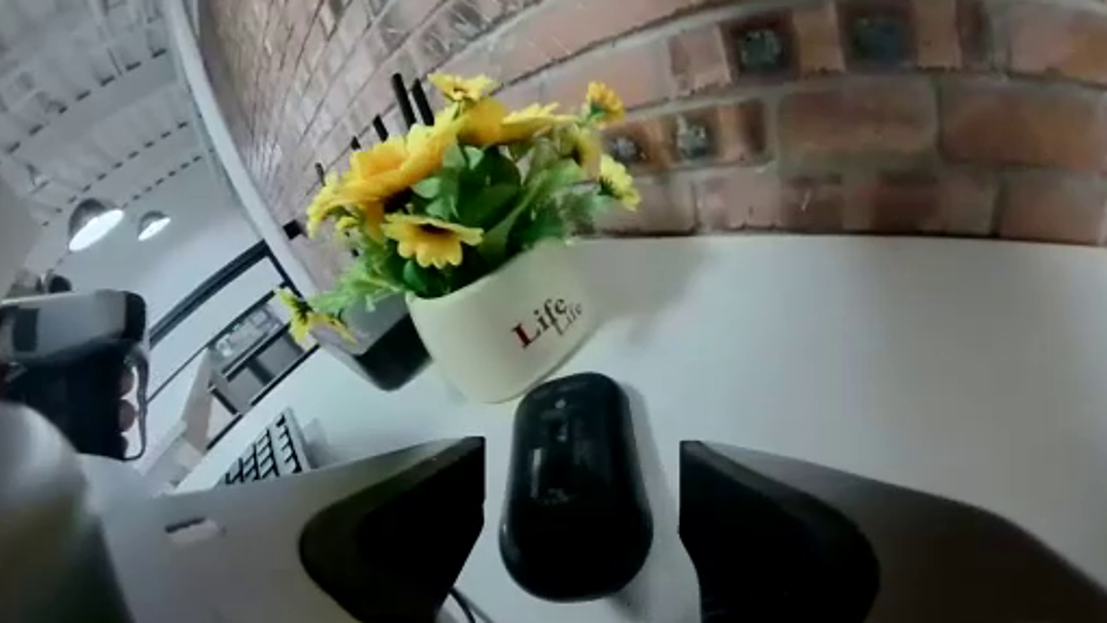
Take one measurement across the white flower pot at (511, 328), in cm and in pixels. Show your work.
True size ≈ 10.8 cm
Edges: (432, 358), (588, 297)
Size in pixels = √((588 − 432)² + (358 − 297)²) = 168 px
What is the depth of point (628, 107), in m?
0.255
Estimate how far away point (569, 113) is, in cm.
28.3
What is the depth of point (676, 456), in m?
0.134
